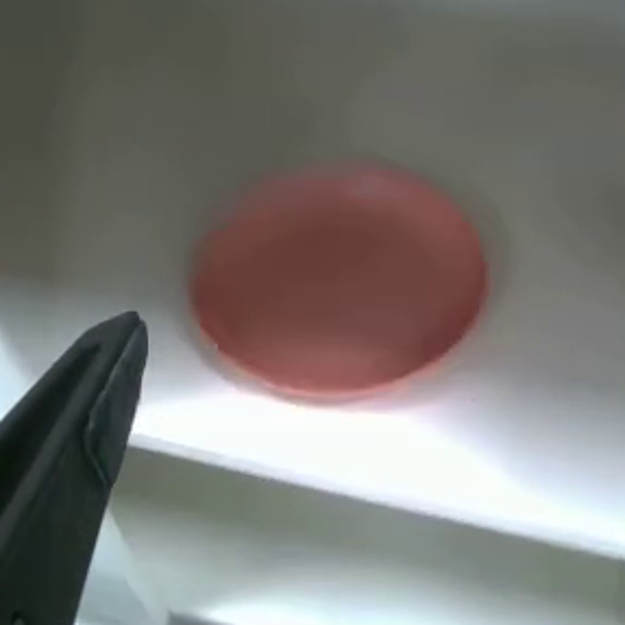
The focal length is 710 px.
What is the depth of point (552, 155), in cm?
47.3
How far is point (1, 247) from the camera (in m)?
0.462
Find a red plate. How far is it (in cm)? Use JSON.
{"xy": [338, 282], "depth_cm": 40.7}
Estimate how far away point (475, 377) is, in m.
0.367
